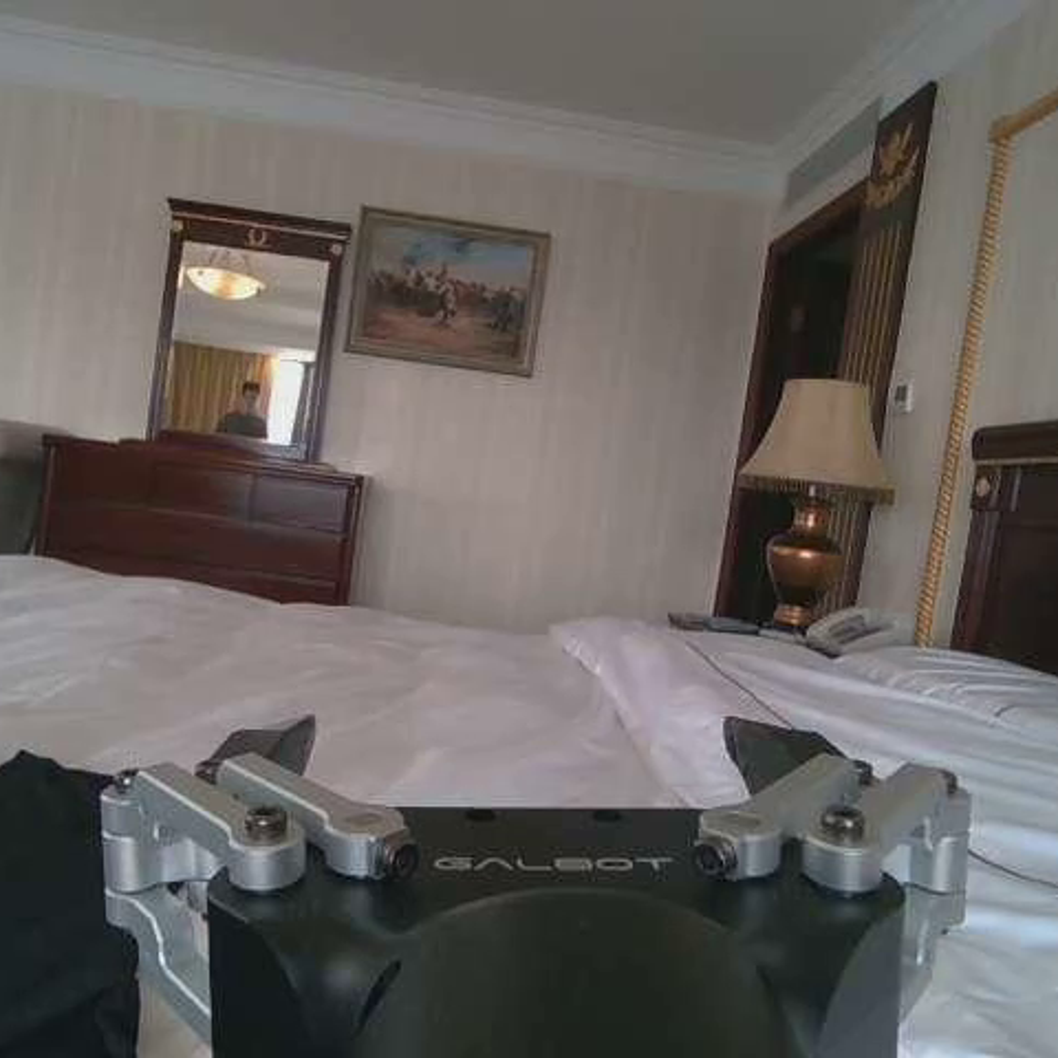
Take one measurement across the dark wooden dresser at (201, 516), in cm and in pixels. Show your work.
True span ≈ 114.9 cm
Opposite edges: (45, 491), (356, 542)
Apparent span = √((356 - 45)² + (542 - 491)²) = 315 px
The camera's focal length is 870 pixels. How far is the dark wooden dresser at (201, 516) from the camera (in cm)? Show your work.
Distance = focal length × true span / apparent span = 870 × 114.9 / 315 = 317.3 cm
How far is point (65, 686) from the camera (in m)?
0.901
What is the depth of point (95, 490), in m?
3.153
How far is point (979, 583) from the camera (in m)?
1.951
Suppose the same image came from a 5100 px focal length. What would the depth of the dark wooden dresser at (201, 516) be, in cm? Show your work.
Distance = focal length × true span / apparent span = 5100 × 114.9 / 315 = 1860.3 cm
